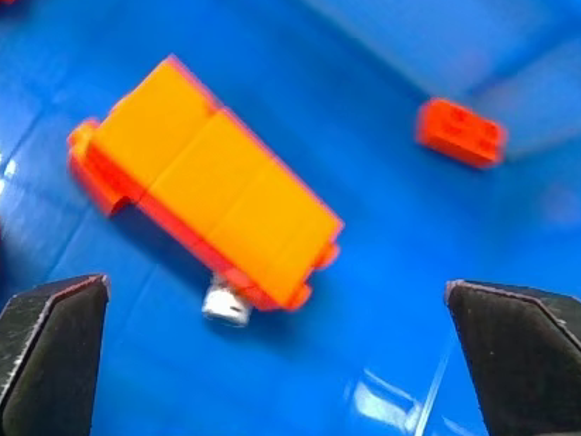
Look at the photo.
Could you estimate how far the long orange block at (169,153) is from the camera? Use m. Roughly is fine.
It's about 0.14 m away.
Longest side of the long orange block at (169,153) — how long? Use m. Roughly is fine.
It measures roughly 0.07 m.
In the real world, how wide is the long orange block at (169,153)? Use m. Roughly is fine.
Close to 0.03 m.
